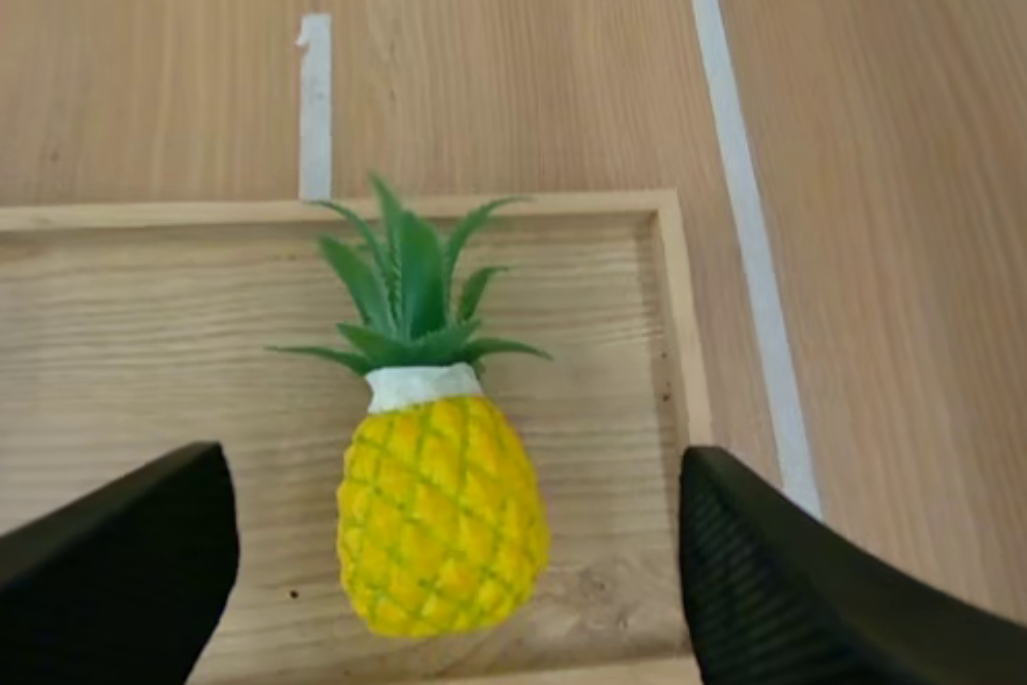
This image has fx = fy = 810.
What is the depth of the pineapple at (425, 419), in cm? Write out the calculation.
Physical span ~ 12.1 cm
Edge pixels: (385, 187), (462, 629)
Span in pixels = sqrt((462 - 385)**2 + (629 - 187)**2) = 449 px
Distance from the camera = focal length * physical span / span in pixels = 810 * 12.1 / 449 = 21.8 cm
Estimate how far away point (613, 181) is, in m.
0.311
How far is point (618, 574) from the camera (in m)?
0.255
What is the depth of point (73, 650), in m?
0.079
